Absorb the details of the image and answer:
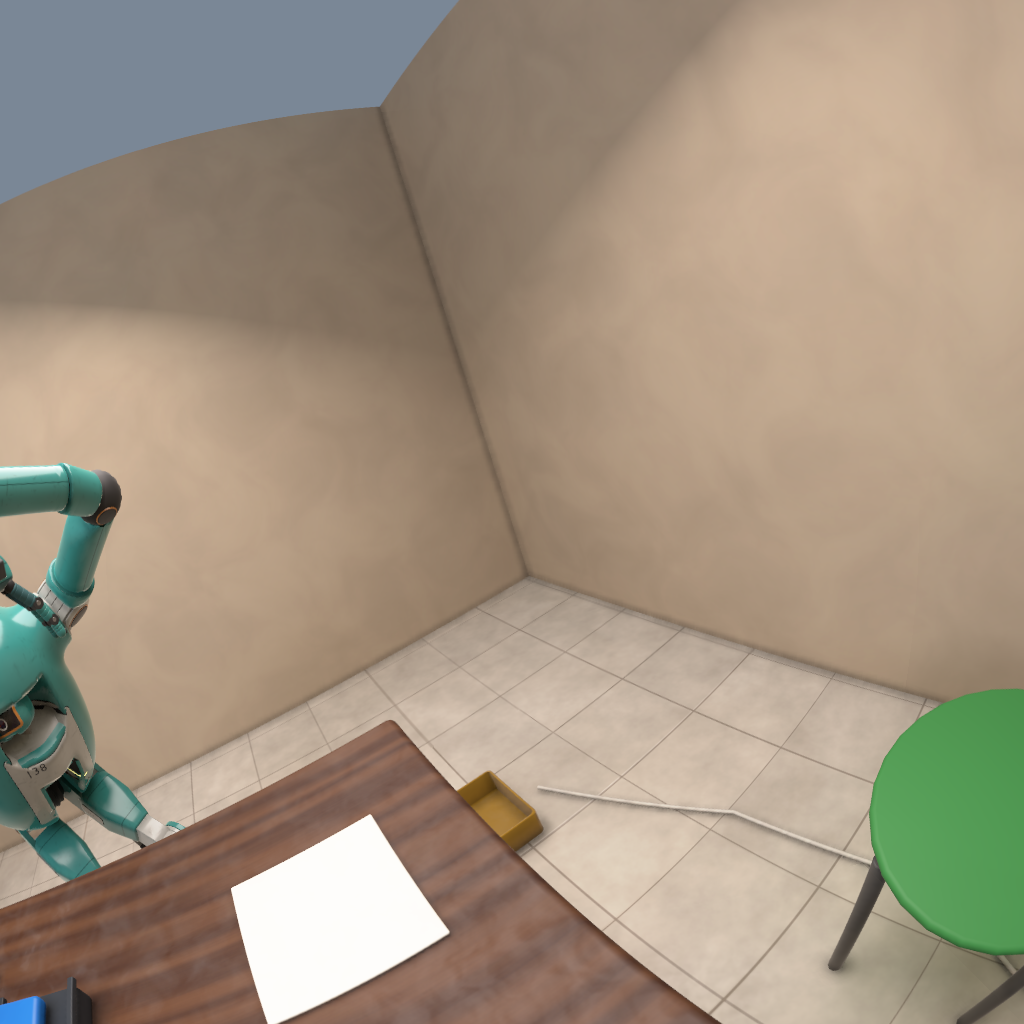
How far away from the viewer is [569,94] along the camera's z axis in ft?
4.002

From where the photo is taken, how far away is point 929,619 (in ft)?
3.358

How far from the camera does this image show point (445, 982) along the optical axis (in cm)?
29.9

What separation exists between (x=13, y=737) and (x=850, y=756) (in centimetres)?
189.5

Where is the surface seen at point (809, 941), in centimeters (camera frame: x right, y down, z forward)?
(59.2, 85.5, 65.7)

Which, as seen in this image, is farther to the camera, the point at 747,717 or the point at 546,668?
the point at 546,668

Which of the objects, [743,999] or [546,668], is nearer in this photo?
[743,999]

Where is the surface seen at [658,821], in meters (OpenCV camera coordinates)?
(0.369, 0.780, 1.111)

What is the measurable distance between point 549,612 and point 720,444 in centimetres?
119.0

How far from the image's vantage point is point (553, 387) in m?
1.935

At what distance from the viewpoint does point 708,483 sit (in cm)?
151.7

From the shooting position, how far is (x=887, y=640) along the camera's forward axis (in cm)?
115.4

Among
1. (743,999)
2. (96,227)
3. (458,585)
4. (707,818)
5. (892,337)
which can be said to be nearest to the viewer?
(743,999)

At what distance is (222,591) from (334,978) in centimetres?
190.4

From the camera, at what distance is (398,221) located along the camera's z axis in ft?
7.017

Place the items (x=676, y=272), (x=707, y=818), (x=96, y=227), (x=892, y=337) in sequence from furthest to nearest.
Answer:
(x=96, y=227)
(x=676, y=272)
(x=707, y=818)
(x=892, y=337)

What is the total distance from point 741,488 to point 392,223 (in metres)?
1.912

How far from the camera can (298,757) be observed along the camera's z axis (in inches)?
68.77

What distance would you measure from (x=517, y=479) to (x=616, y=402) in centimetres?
83.1

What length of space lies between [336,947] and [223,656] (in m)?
1.910

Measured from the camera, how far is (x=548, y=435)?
6.861 feet

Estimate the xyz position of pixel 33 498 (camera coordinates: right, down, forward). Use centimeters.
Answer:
(-67.9, -1.9, 51.4)
